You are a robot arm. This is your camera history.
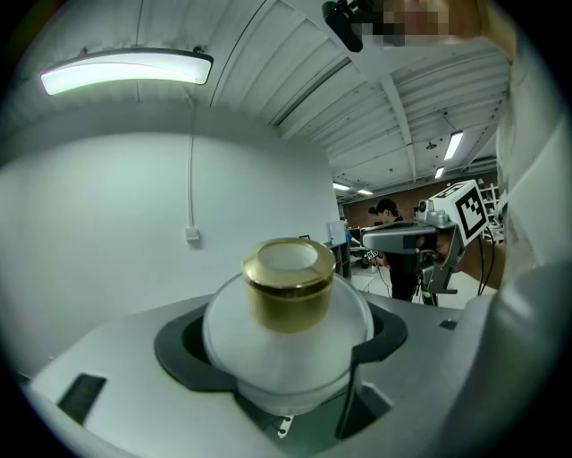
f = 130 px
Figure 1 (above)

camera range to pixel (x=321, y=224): 1.7 metres
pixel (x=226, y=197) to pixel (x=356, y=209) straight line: 5.0 metres
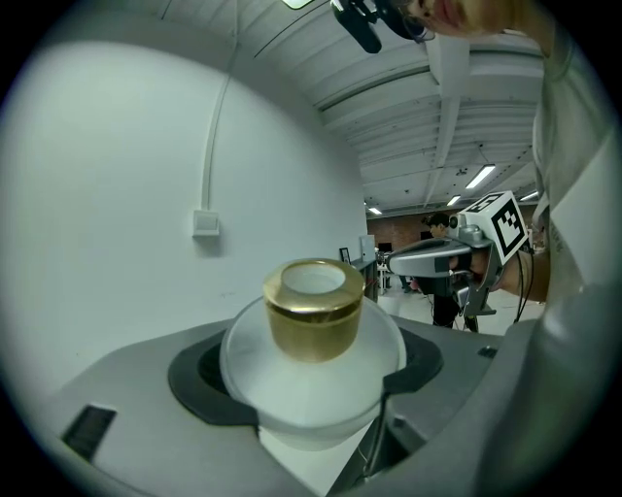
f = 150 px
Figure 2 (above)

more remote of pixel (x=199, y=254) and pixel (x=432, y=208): pixel (x=432, y=208)
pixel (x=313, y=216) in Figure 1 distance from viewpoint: 1.7 metres
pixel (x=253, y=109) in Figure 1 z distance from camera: 1.1 metres
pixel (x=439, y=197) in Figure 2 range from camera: 3.8 metres
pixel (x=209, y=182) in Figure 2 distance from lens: 0.4 metres
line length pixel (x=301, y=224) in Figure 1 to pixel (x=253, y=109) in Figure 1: 1.4 metres
